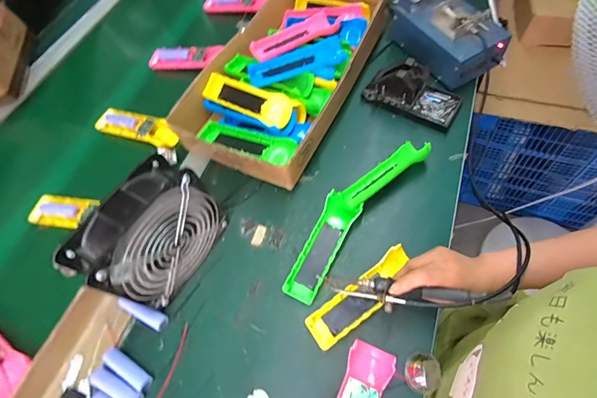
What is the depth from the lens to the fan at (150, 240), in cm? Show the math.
Opposite edges: (193, 171), (90, 287)
Physical span across the line of sight ≈ 18.8 cm
Apparent span = √((193 − 90)² + (287 − 171)²) = 155 px
Focal length ≈ 330 px
Depth = focal length × physical span / apparent span = 330 × 18.8 / 155 = 40.0 cm
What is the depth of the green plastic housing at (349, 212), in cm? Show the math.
Opposite edges: (407, 141), (286, 295)
Physical span across the line of sight ≈ 28.0 cm
Apparent span = √((407 − 286)² + (295 − 141)²) = 196 px
Depth = focal length × physical span / apparent span = 330 × 28.0 / 196 = 47.1 cm
